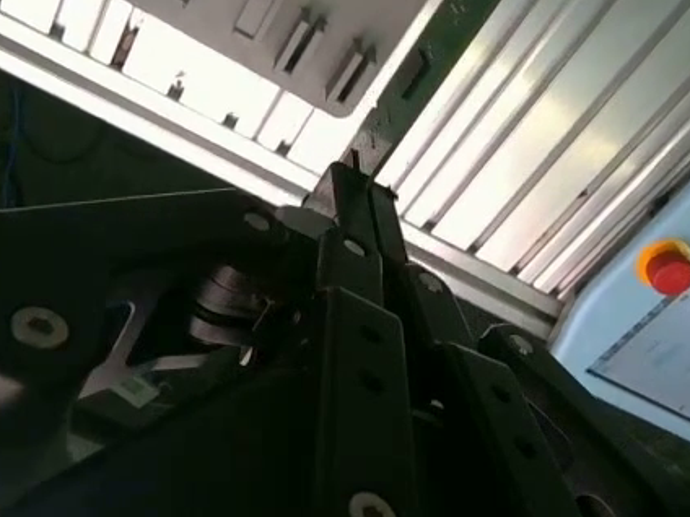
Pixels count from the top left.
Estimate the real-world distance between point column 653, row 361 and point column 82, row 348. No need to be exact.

Approx. 513 mm.

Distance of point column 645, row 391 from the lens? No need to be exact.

Approx. 525 mm.

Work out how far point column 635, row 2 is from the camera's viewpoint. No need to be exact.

Approx. 382 mm.

